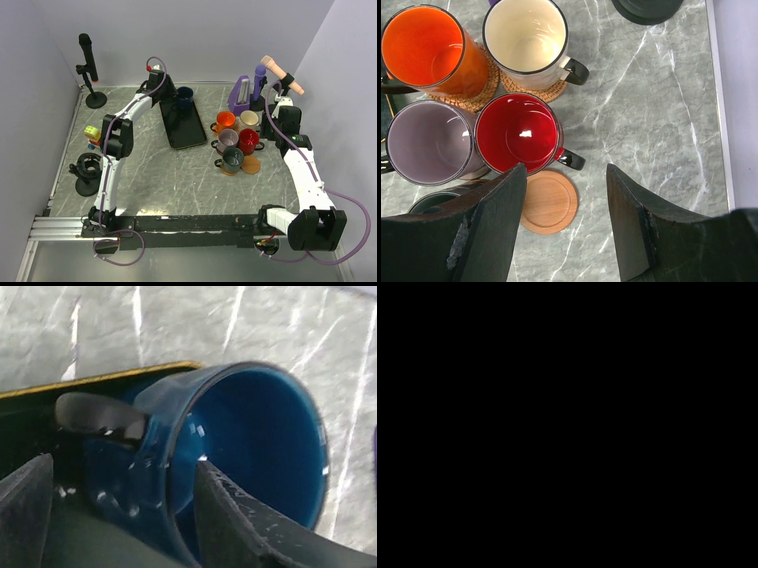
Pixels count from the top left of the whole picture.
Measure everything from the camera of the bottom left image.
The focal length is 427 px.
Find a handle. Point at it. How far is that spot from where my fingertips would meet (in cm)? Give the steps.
Where the fingertips would meet: pixel (123, 467), depth ≈ 14.9 cm
Handle: pixel (102, 417), depth ≈ 14.7 cm
Ahead = object depth - fingertip depth = 14.7 - 14.9 = -0.2 cm
Right of the fingertips ≈ -0.7 cm
Down from the fingertips ≈ -1.7 cm
Straight-line distance = √(ahead² + right² + down²) = √((-0.2)² + (-0.7)² + (-1.7)²) = 1.8 cm
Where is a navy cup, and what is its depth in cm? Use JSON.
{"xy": [250, 436], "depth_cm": 21.1}
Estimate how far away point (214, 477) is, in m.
0.120
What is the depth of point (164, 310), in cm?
25.3
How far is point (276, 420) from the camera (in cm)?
19.3
